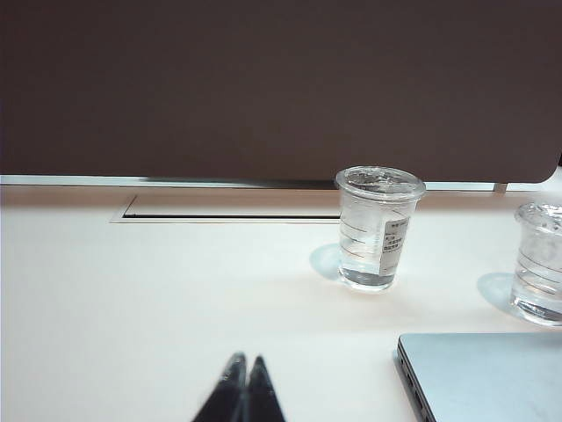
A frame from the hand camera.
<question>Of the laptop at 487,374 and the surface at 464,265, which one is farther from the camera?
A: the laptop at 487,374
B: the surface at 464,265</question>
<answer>B</answer>
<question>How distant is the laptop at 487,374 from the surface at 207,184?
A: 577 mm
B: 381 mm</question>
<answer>A</answer>
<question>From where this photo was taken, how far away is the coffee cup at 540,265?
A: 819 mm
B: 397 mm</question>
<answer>B</answer>
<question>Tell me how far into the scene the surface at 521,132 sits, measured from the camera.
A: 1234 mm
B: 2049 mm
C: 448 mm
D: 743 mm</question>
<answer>D</answer>
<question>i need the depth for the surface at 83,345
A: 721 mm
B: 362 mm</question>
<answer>B</answer>
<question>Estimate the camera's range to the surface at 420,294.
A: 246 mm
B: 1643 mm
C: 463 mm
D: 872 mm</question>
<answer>C</answer>
